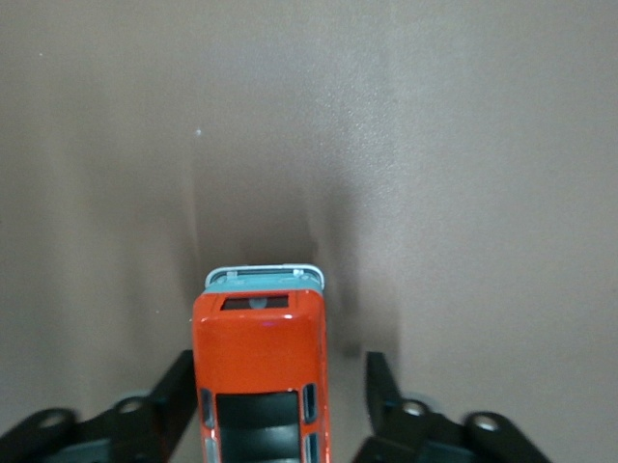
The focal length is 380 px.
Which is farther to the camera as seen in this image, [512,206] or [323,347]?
[512,206]

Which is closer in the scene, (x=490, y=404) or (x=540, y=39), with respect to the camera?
(x=540, y=39)

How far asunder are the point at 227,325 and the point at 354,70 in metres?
0.116

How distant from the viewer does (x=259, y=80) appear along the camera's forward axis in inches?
6.25

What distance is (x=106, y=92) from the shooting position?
158 millimetres

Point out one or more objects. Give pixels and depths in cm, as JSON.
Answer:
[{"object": "bus", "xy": [262, 371], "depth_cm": 11.9}]

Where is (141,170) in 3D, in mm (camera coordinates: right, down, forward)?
(-74, -28, 163)

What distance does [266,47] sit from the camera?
0.157 metres

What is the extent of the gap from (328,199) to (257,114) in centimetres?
4.8

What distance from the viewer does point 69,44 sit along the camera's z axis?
0.156m

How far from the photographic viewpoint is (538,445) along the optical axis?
0.602 ft

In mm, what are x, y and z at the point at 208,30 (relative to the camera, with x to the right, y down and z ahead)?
(-43, -85, 156)

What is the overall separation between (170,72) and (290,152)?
0.061 m

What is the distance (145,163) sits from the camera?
0.162m

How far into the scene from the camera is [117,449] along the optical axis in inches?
3.59

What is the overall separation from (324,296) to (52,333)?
0.419 ft

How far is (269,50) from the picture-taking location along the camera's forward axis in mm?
157

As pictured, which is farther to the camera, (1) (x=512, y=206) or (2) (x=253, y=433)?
(1) (x=512, y=206)
